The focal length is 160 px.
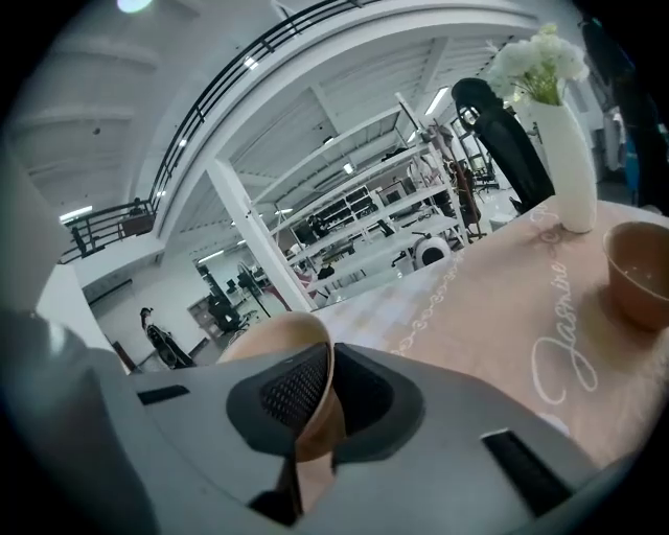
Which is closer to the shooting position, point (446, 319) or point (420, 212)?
point (446, 319)

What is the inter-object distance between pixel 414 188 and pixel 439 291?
2271 millimetres

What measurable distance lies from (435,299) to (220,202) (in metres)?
4.101

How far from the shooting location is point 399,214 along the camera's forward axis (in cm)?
211.5

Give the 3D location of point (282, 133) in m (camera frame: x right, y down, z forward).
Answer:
(-0.811, -2.153, 2.063)

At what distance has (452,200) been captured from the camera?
3.949 feet

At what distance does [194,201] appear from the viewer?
2229 mm

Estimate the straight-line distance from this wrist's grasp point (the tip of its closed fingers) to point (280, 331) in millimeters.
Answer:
40

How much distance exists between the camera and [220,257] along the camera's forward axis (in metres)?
4.617

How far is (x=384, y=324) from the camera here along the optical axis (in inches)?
8.57

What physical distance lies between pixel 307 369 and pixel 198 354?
4.723m

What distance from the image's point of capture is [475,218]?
4.884 feet

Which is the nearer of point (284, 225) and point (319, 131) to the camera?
point (284, 225)

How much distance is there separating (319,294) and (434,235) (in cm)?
215.9

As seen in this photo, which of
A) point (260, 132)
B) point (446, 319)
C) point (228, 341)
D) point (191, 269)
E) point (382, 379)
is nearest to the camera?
point (382, 379)

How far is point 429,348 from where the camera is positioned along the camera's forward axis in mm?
143

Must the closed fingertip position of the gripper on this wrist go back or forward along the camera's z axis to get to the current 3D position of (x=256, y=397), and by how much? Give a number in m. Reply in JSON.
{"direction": "back", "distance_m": 0.053}

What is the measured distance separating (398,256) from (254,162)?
10.454 ft

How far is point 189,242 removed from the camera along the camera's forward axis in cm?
355.3

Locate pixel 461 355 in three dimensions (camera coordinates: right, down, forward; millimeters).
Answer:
(123, 86, 114)

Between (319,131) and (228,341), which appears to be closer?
(319,131)

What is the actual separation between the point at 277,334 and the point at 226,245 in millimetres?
5638

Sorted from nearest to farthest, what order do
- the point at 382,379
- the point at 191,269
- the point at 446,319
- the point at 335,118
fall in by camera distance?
1. the point at 382,379
2. the point at 446,319
3. the point at 335,118
4. the point at 191,269

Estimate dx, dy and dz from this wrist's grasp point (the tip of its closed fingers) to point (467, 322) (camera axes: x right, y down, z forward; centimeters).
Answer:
(15.7, 1.0, 3.2)

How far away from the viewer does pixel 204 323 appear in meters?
3.574

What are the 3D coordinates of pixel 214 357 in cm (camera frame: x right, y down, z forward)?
(-221.0, 173.9, 230.5)

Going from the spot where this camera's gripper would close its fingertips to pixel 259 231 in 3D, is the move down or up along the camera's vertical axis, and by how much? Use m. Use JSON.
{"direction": "up", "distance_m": 0.460}
